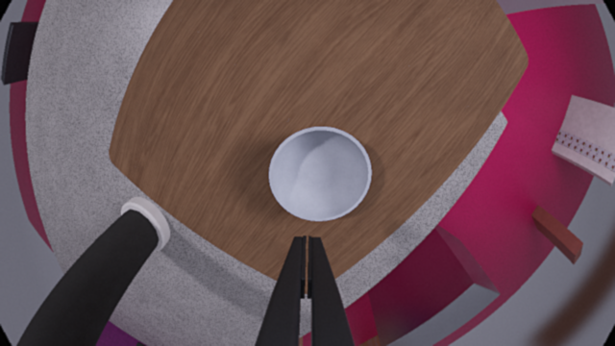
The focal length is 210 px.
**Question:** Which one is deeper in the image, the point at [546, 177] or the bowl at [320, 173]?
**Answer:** point at [546, 177]

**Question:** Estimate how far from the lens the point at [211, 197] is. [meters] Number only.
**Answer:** 0.242

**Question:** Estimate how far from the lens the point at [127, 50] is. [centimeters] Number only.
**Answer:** 16.6

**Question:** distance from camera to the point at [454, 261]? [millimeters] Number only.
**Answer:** 868

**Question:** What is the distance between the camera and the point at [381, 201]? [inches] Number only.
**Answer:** 9.6

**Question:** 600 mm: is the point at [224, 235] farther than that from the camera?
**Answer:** No

